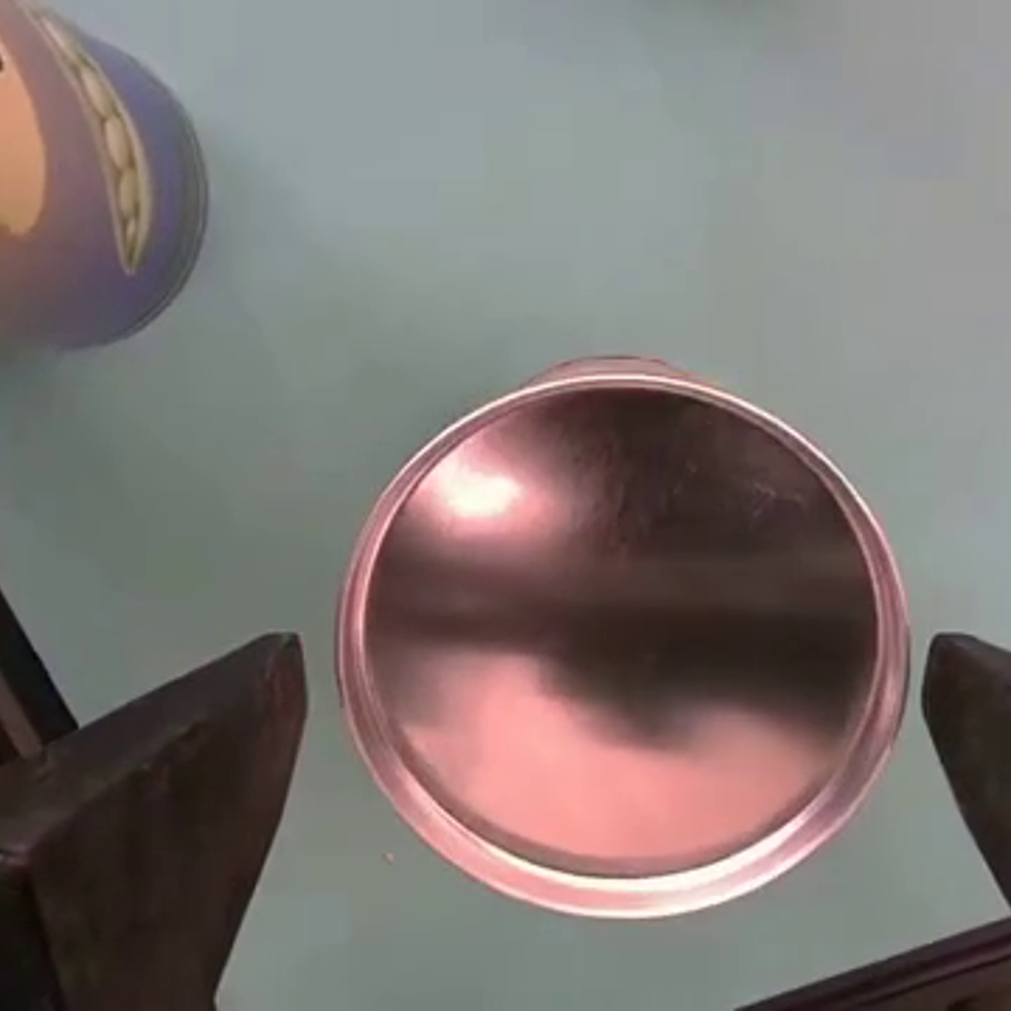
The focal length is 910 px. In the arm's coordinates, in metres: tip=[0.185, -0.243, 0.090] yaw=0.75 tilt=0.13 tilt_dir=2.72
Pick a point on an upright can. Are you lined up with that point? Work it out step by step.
Upright can: pixel (610, 652)
Where the gripper would land: (619, 660)
Error right in the picture ≈ -0.002 m
Error up in the picture ≈ 0.001 m
Picture right, in the arm's axes = (cos(yaw), sin(yaw)) = (cos(0.75), sin(0.75)) = (0.732, 0.682)
Picture up, in the arm's axes = (-sin(yaw), cos(yaw)) = (-0.682, 0.732)
Move = error right × picture right + error up × picture up = -0.002 × (0.732, 0.682) + 0.001 × (-0.682, 0.732) = (-0.002, -0.001) m
New position = tip + move = (0.185, -0.243) + (-0.002, -0.001) = (0.183, -0.244) m
Length of the move = √((-0.002)² + (-0.001)²) = 0.002 m
Lined up (within 0.02 m)? 0.002 < 0.02, so yes
